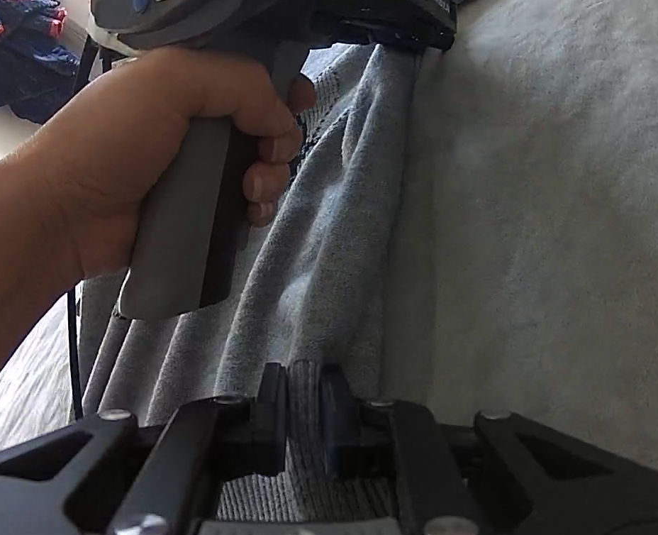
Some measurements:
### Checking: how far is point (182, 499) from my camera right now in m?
0.063

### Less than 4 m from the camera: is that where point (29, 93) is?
yes

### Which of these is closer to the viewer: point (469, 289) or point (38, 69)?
point (469, 289)

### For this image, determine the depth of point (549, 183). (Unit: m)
0.177

